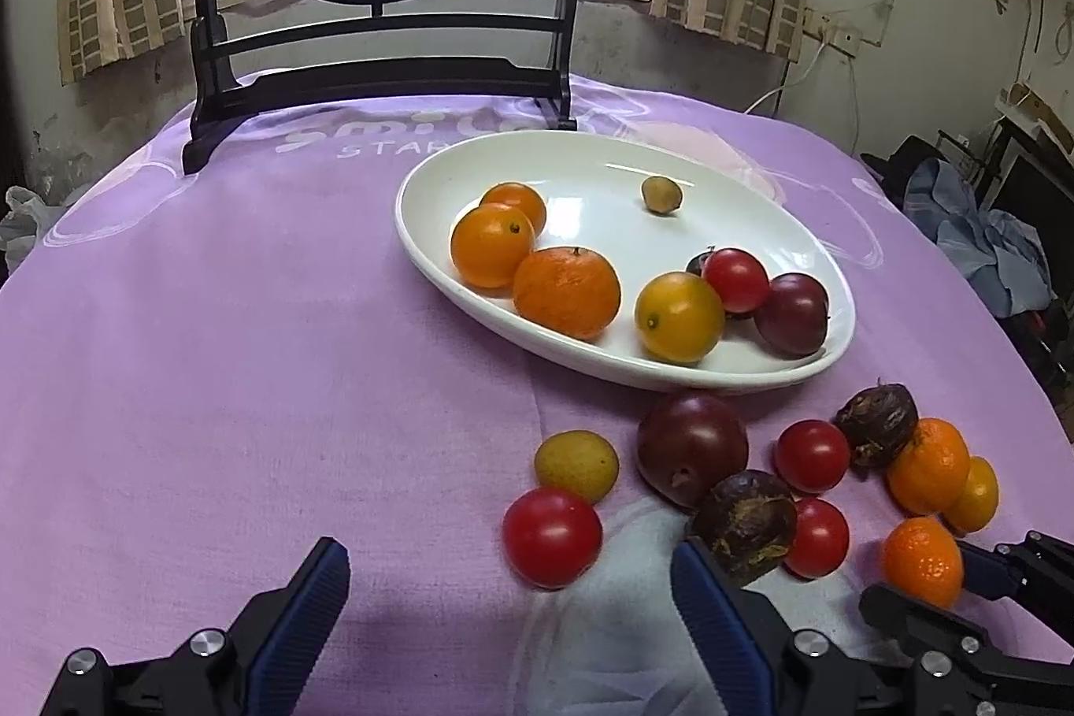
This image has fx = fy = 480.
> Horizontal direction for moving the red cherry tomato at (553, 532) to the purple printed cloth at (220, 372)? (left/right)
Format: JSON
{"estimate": "left"}
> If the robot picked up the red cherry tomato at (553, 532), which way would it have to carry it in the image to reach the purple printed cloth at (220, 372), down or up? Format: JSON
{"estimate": "up"}
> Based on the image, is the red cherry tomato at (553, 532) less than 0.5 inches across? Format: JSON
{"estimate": false}
